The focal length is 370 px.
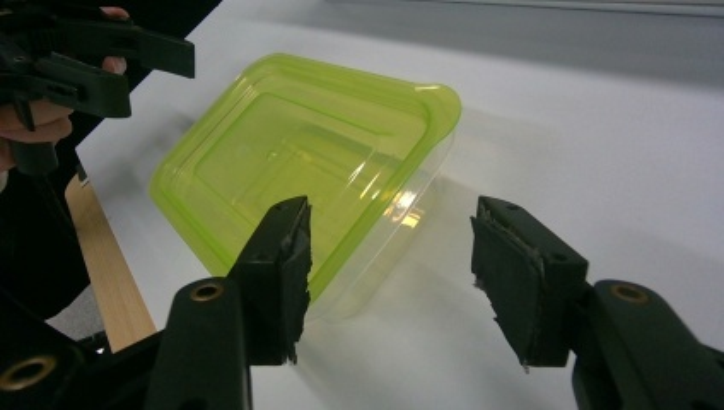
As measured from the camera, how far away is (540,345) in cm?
7.4

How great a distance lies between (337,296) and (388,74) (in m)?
0.150

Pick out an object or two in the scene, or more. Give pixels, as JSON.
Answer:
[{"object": "box", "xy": [306, 161]}]

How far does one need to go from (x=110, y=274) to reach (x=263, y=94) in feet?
0.677

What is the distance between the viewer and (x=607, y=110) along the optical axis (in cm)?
16.5

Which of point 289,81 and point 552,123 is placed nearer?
point 552,123

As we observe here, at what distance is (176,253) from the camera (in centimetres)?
25.0

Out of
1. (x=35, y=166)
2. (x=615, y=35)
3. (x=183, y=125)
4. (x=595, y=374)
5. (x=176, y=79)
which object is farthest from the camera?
(x=176, y=79)

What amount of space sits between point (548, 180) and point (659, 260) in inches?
1.95

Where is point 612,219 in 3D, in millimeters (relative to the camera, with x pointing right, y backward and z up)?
(96, -141, -6)

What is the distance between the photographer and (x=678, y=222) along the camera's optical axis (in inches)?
5.14

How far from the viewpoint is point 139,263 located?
0.863ft

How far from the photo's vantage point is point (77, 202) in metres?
0.412

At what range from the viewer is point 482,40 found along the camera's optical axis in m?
0.222

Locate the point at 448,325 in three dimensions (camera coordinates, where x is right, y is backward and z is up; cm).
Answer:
(3.5, -14.8, -4.8)

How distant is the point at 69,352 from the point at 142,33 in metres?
0.251

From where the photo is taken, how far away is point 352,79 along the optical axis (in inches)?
7.23
